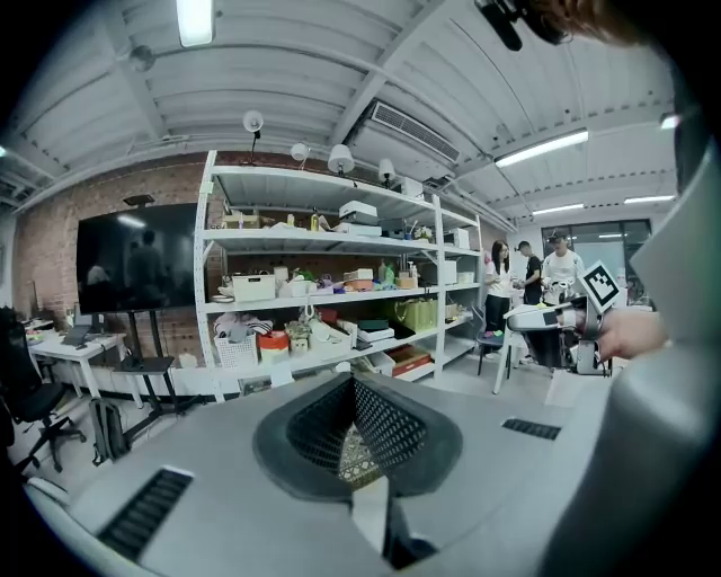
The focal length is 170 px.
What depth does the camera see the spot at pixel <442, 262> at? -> about 62.8 in
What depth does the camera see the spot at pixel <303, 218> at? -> about 61.7 in
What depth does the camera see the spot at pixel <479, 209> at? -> about 109.7 in
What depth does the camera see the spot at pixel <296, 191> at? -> about 46.0 in
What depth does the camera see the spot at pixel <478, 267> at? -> about 81.7 in
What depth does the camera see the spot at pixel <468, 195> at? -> about 92.1 in
